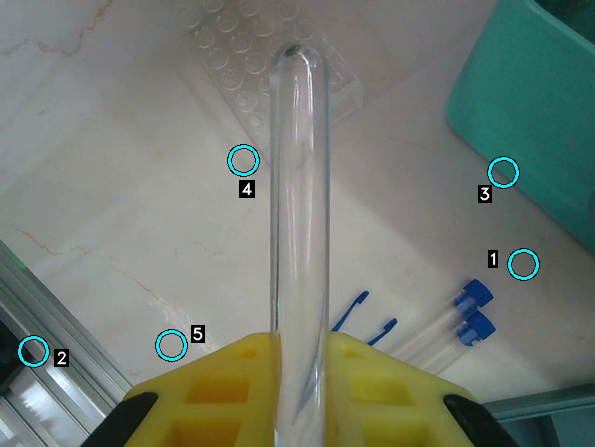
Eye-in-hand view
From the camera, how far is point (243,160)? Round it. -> 27 cm
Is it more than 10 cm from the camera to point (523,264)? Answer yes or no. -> Yes
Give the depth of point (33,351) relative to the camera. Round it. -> 28 cm
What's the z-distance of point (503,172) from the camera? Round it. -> 23 cm
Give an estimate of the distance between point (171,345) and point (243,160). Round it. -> 14 cm
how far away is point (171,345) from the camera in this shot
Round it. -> 26 cm
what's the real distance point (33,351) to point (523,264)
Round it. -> 36 cm
